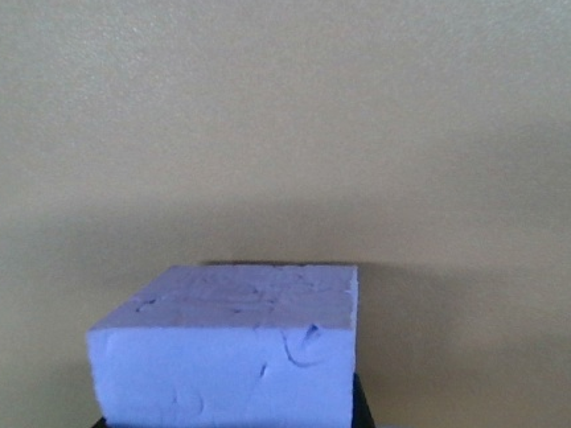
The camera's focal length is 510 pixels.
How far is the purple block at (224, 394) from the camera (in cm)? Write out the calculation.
Actual span ≈ 5.7 cm
Endpoints: (97, 394), (350, 394)
Span in the image = 350 - 97 = 253 px
Distance = focal length * actual span / span in the image = 510 * 5.7 / 253 = 11.5 cm
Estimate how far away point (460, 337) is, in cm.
17.2
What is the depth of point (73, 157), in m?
0.18
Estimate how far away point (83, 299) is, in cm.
19.5
